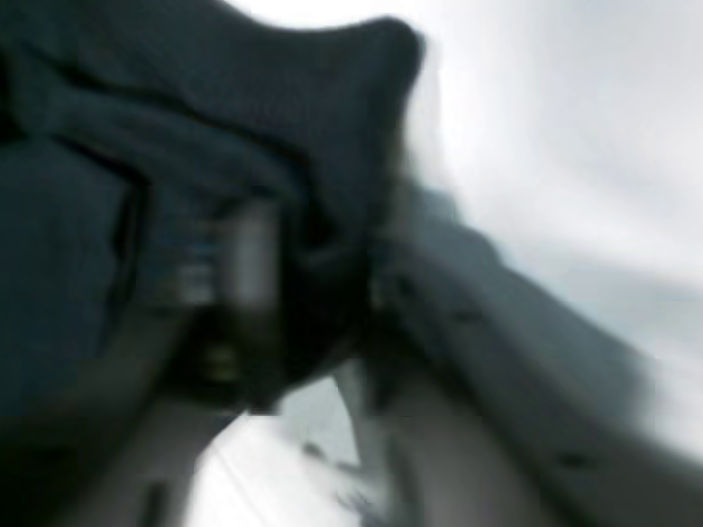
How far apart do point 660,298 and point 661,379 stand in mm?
15

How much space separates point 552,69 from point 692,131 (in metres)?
0.03

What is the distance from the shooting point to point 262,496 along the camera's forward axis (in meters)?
0.14

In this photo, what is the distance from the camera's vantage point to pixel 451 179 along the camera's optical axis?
0.10 metres

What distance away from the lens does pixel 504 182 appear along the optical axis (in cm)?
10.0

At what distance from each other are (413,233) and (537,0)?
1.85 inches

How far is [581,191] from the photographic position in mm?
94

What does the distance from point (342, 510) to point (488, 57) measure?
0.379 feet

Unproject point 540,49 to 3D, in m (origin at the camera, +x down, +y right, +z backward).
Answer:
(-0.039, 0.034, -0.094)

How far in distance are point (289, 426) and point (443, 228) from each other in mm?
72

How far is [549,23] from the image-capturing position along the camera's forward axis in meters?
0.09

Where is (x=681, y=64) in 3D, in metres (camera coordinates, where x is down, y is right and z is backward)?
(-0.032, 0.052, -0.084)

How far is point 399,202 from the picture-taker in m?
0.10

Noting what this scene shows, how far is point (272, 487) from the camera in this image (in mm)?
142

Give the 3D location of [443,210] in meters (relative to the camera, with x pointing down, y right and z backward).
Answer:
(-0.011, 0.018, -0.103)

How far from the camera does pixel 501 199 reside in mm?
101

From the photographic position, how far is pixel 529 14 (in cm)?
9.4

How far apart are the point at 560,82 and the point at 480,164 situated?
0.064ft
